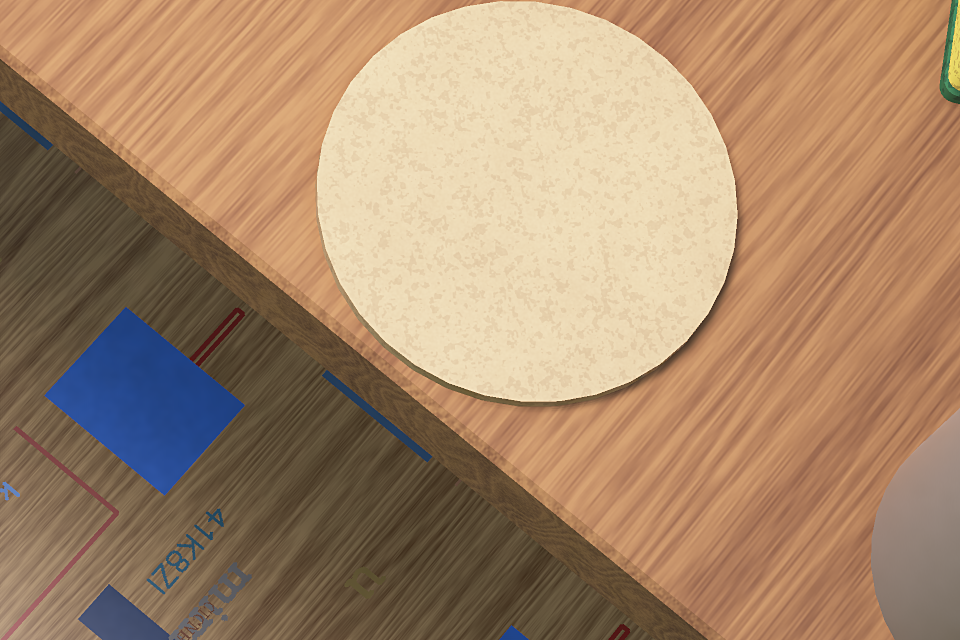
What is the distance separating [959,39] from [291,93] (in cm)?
15.5

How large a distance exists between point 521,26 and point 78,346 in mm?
743

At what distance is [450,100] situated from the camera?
0.679 m

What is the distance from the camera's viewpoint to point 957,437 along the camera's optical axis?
611 millimetres

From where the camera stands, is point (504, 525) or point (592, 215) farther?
point (504, 525)

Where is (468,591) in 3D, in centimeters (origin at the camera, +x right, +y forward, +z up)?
(-0.5, 139.1, -12.6)

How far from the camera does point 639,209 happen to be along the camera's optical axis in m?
0.678

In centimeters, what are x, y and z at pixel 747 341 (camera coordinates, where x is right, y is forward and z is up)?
(6.0, 67.6, -0.5)

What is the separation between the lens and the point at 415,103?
677mm

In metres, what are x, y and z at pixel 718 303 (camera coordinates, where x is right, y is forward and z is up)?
(0.054, 0.678, 0.004)

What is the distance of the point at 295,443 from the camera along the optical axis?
1.400 m

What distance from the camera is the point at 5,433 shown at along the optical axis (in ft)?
4.533

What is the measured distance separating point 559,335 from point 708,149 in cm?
5.8

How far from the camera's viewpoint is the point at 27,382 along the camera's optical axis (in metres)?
1.391

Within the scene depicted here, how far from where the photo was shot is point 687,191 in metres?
0.681

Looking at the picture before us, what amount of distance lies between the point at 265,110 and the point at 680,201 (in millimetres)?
96

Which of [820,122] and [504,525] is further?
[504,525]

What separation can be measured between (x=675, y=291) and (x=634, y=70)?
54 mm

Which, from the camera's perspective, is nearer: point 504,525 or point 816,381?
point 816,381

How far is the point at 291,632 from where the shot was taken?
1373 millimetres

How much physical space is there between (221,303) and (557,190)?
2.472 feet
